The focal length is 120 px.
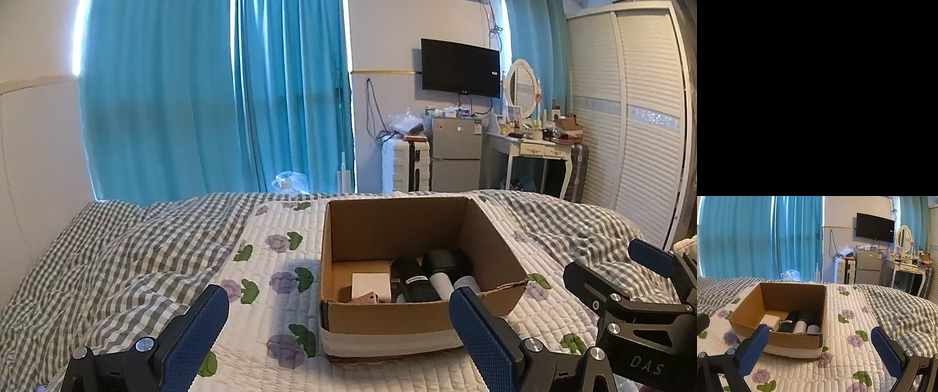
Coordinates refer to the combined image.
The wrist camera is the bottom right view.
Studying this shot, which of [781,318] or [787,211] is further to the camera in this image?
[787,211]

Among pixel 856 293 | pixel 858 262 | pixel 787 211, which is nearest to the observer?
pixel 856 293

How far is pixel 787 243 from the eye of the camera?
83.45 inches

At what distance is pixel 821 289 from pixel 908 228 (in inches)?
93.76

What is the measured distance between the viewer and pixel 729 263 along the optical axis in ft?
3.55

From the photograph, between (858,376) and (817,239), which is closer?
(858,376)

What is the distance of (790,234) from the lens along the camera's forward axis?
80.76 inches

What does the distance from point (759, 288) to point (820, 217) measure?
2042 millimetres

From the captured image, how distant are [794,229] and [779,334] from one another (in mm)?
2233

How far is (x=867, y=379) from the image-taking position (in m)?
0.19

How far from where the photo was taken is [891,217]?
63.22 inches

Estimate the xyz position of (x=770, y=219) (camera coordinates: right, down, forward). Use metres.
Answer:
(-0.861, -1.322, 1.776)

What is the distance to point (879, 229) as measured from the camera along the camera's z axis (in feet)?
5.58

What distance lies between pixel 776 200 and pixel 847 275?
1.94 meters

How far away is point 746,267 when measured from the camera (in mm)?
1387

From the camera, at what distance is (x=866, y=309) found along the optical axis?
42.4 centimetres

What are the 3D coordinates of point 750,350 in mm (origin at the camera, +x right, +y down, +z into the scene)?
(-46, 39, 68)
